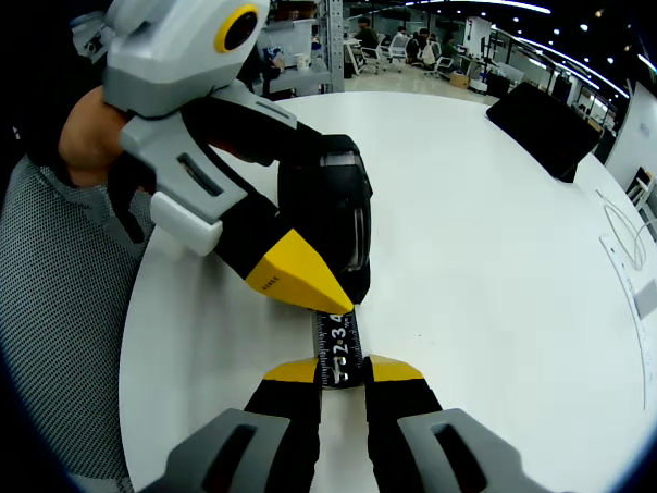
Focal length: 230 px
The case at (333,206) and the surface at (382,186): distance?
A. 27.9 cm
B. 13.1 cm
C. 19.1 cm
B
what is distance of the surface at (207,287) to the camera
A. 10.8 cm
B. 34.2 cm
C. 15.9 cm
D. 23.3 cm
C
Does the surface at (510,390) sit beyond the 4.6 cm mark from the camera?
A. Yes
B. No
A
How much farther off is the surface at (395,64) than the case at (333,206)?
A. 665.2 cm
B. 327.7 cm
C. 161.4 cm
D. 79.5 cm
B
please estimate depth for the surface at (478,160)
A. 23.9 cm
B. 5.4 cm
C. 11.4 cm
A
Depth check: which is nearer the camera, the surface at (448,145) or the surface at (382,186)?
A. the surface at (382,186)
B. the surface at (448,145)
A
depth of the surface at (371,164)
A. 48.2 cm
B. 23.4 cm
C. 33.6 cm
B
